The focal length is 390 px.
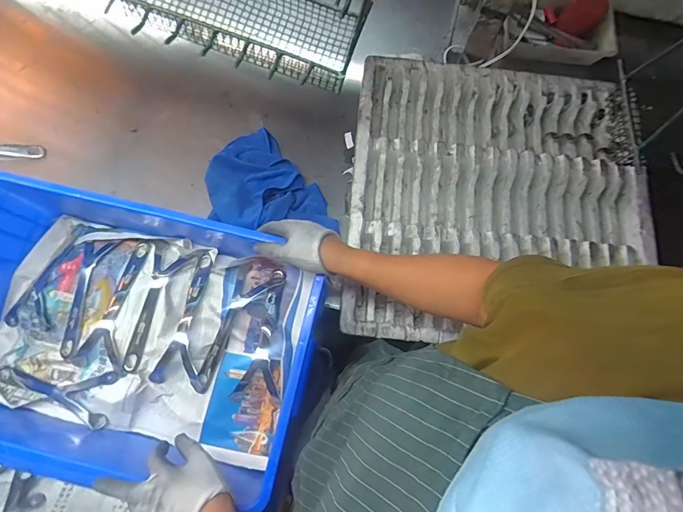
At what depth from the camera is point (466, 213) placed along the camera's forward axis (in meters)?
0.729

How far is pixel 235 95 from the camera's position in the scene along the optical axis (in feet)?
2.827

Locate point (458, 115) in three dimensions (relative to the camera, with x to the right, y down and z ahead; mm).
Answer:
(237, -285, 800)

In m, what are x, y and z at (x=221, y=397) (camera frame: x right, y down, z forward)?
(-0.191, 0.225, 0.628)

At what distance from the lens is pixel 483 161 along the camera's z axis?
2.353ft

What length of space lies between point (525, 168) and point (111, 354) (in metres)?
0.781

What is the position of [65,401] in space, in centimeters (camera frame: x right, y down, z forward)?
(-42.6, 22.4, 60.9)

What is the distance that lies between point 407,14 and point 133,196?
2.379ft

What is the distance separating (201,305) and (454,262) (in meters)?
0.421

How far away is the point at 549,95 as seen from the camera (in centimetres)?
77.2

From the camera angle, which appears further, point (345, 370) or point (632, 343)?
point (345, 370)

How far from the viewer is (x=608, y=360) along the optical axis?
0.219m

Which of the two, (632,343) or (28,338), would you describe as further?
(28,338)

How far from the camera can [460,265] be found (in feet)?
1.517

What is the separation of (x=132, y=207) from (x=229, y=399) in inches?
12.95

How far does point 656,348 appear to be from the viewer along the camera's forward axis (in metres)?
0.209

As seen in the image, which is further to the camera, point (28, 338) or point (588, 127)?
point (588, 127)

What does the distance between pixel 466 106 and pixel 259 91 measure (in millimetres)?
437

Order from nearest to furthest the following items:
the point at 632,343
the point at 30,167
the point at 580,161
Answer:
the point at 632,343 < the point at 580,161 < the point at 30,167

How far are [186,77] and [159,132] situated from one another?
138 millimetres

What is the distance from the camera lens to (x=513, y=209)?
73.7cm

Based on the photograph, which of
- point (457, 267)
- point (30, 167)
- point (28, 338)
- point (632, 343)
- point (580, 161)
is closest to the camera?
point (632, 343)

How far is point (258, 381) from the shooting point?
2.071 ft
